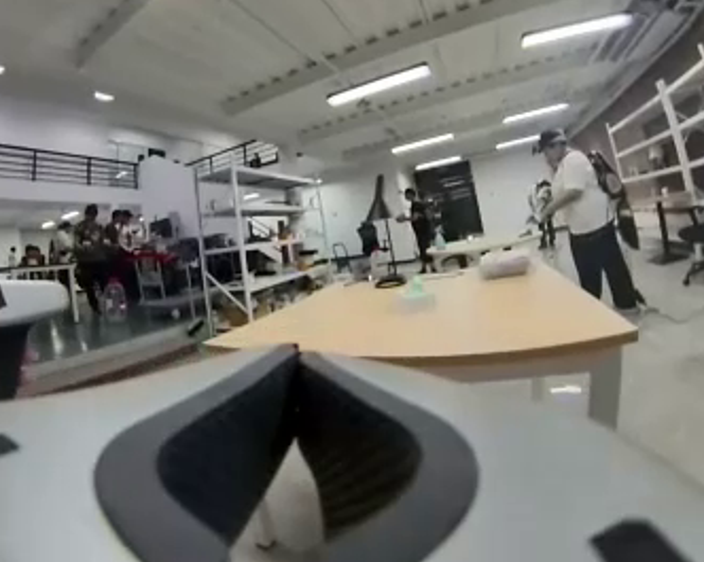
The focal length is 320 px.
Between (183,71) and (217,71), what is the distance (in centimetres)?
37.6

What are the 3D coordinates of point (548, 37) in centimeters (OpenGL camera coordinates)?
(208.3, 222.7, -239.4)

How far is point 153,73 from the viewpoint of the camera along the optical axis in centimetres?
244.7

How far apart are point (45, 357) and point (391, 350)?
274.6cm

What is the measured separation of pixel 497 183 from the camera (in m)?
5.281

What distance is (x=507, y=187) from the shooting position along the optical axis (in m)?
5.254

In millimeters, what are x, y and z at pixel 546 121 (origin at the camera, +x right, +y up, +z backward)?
(3305, 2387, -4549)

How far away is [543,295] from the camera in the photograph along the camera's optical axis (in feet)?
2.908

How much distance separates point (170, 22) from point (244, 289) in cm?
259.9

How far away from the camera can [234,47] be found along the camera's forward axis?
2.370 metres

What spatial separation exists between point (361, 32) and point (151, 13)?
199.2cm

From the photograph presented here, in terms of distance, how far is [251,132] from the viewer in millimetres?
4243

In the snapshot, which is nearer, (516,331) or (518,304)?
(516,331)

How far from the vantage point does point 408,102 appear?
4380 mm

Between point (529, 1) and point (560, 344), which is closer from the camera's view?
point (560, 344)

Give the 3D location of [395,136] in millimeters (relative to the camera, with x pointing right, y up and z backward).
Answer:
(797, 2382, -5051)

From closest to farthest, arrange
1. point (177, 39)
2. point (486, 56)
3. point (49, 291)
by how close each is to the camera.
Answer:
point (49, 291) < point (177, 39) < point (486, 56)

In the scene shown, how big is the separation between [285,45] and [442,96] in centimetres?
270.6

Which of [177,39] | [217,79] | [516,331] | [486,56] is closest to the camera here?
[516,331]

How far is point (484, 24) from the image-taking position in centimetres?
232.0

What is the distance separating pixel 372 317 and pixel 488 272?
517mm

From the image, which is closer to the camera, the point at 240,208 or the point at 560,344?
the point at 560,344

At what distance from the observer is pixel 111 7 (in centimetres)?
136.4
